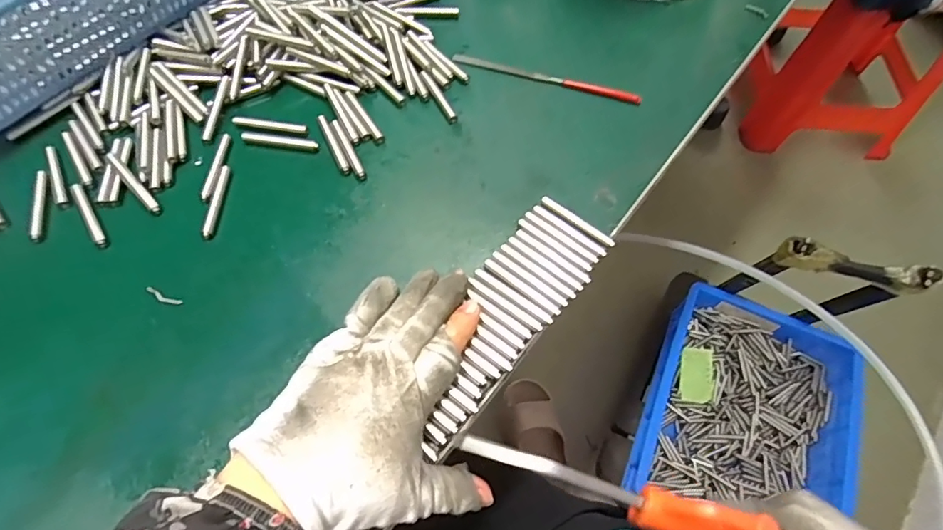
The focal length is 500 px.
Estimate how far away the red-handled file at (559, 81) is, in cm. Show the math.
Edge pixels: (453, 56), (641, 101)
Real size: about 16.2 cm
Size in the image = sqrt((641 - 453)^2 + (101 - 56)^2) = 193 px
Distance = focal length * real size / size in the image = 500 * 16.2 / 193 = 42.0 cm
